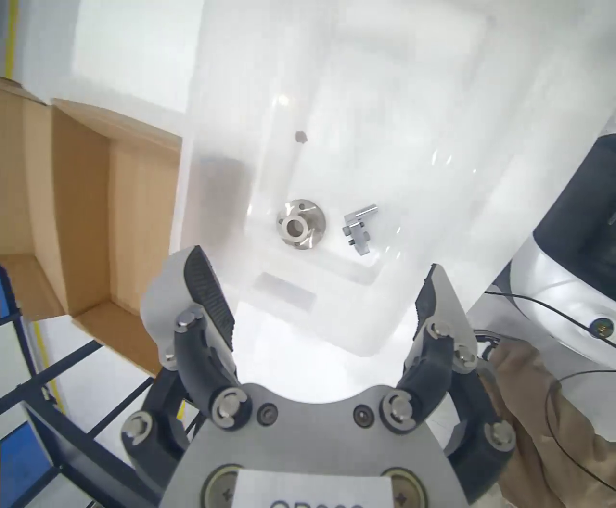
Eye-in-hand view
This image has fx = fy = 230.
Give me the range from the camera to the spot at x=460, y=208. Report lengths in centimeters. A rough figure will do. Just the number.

21

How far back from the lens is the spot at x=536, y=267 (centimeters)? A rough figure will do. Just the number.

44

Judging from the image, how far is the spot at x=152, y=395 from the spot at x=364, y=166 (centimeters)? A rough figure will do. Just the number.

22

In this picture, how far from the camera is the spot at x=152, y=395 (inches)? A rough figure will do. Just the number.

3

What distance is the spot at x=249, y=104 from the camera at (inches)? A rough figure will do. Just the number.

8

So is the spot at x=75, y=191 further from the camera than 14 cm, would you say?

yes

